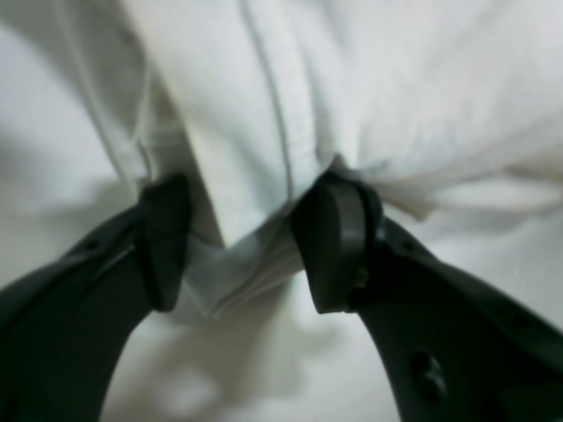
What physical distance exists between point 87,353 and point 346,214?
68 mm

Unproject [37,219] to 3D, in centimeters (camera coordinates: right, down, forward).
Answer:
(-8.6, 0.3, 10.5)

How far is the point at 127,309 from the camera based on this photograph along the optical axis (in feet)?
0.260

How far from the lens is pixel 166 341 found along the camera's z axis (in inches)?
4.58

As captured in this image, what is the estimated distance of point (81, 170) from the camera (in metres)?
0.110

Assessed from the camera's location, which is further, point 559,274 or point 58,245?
point 559,274

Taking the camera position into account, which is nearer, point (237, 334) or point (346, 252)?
point (346, 252)

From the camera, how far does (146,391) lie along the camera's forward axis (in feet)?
0.375

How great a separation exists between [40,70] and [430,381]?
15.1cm

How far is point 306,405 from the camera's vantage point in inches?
4.85

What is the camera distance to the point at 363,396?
0.127m

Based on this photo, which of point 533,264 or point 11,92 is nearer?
point 11,92

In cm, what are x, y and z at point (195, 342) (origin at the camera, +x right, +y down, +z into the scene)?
(-3.3, 5.0, 11.7)

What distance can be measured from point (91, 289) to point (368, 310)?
69 millimetres

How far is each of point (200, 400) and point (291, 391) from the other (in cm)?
3.5

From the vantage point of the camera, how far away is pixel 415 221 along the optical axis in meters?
0.124

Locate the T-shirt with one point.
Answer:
[255,118]

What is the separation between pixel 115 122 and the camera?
101mm
